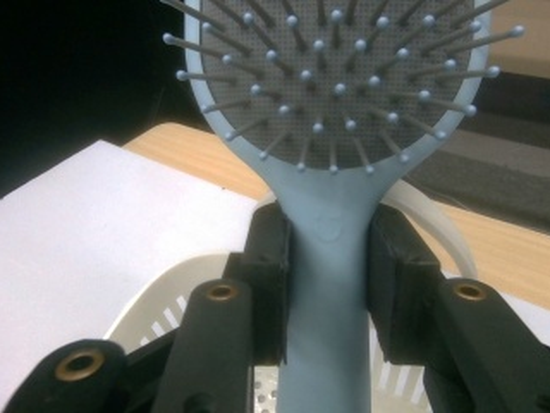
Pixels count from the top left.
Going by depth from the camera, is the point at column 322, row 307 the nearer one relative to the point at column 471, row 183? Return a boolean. True
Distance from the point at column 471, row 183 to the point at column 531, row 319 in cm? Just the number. 130.3
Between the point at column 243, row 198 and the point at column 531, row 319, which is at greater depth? point at column 243, row 198
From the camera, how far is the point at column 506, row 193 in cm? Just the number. 134.0
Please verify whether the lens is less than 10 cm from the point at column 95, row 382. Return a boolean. True
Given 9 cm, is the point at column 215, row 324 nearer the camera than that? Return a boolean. True
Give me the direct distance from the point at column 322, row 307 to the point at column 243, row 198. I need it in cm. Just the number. 27.0
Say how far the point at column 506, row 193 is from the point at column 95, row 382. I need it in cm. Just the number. 156.1
